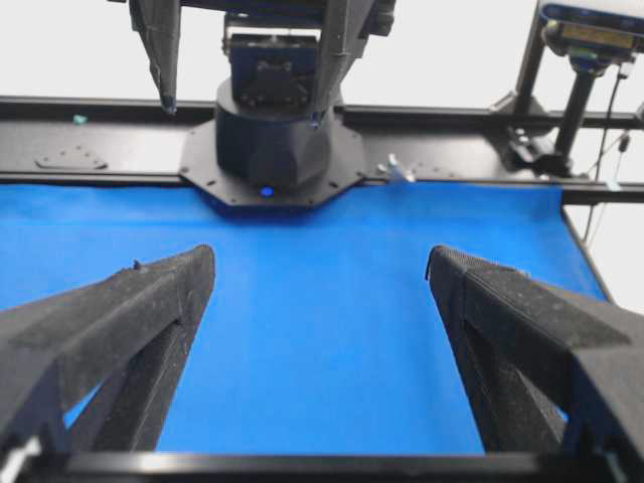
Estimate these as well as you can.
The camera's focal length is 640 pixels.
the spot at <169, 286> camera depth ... 13.3 cm.
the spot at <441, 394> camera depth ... 49.2 cm.
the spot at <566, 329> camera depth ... 9.9 cm.
